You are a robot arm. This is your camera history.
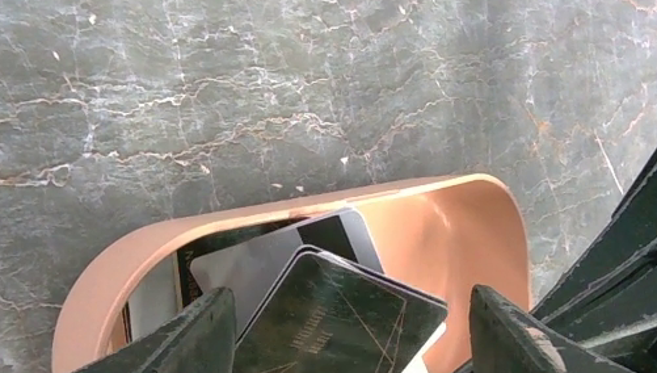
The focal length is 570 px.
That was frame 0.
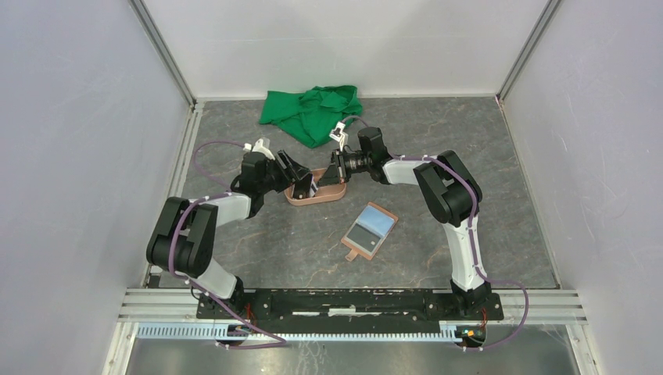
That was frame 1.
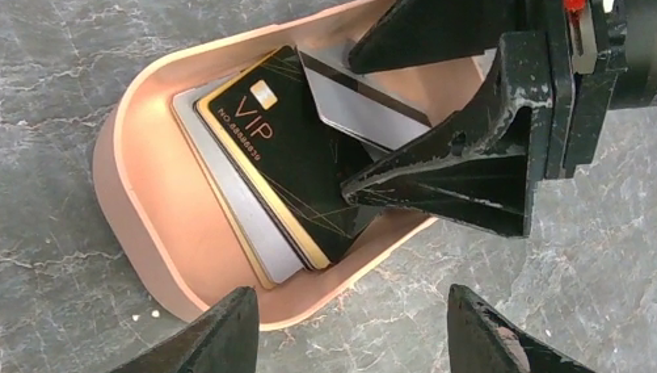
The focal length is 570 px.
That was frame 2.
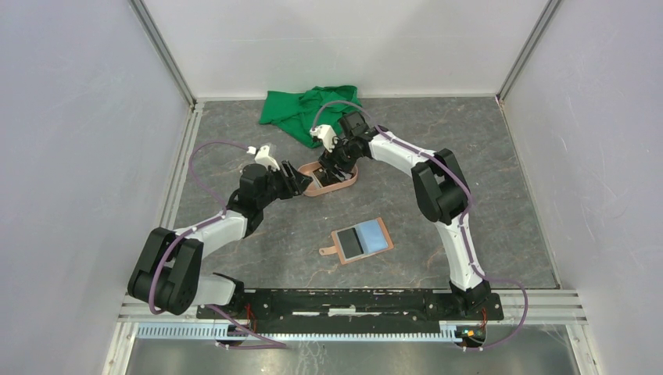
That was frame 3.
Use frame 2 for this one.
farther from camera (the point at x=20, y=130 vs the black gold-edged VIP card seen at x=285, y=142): the black gold-edged VIP card seen at x=285, y=142
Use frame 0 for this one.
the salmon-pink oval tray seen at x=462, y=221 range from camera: 262 mm
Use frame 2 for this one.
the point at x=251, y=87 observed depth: 242 mm
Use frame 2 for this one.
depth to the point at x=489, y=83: 170 mm
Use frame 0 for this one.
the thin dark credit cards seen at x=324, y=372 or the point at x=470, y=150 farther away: the point at x=470, y=150
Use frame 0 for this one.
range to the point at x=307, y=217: 165 mm
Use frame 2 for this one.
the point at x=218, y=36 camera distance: 258 mm
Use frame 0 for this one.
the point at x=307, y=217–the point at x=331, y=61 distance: 90 mm
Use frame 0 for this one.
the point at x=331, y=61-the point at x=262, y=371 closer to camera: the point at x=262, y=371
